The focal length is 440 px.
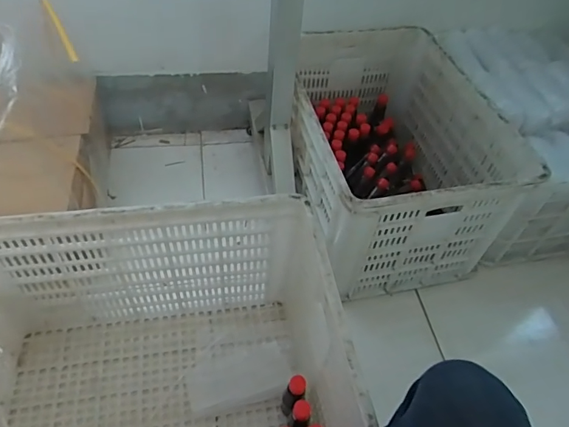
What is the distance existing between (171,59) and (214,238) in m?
0.660

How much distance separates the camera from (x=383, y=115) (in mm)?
1329

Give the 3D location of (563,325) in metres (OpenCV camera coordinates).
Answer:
(0.707, 0.284, 1.104)

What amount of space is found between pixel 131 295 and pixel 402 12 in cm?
121.0

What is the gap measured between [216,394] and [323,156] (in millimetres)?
517

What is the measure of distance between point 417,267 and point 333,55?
0.606 meters

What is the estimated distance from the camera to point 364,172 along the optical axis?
1.172 metres

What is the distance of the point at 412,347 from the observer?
981 mm

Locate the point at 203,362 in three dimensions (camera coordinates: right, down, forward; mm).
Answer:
(-167, 309, 906)

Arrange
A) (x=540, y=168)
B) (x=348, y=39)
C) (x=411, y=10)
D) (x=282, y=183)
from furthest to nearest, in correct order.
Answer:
(x=411, y=10), (x=348, y=39), (x=282, y=183), (x=540, y=168)

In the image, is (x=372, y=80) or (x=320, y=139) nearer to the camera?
(x=320, y=139)

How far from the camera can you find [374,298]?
102.7 cm

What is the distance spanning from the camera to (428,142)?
1221 mm

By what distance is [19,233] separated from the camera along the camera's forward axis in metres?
0.692

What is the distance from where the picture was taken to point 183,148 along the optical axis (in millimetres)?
1335

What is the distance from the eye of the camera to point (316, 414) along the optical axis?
0.775 metres

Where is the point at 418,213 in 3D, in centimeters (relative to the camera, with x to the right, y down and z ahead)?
(25.4, -0.1, 82.6)

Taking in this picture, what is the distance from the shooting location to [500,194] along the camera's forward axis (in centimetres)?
85.3

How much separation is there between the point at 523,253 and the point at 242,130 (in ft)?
2.833

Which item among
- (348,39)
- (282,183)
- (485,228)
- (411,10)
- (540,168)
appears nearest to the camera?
(540,168)

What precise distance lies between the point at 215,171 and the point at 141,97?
0.999ft

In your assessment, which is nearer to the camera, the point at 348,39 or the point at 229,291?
the point at 229,291

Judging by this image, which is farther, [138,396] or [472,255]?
[472,255]
